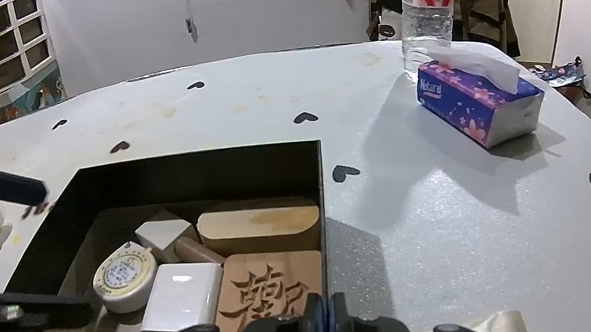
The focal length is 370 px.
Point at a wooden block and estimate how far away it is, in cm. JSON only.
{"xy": [263, 285], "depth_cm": 21.1}
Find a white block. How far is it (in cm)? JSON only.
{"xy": [184, 298], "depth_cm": 19.8}
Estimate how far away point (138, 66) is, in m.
1.070
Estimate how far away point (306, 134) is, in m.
0.378
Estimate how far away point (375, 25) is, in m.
1.074
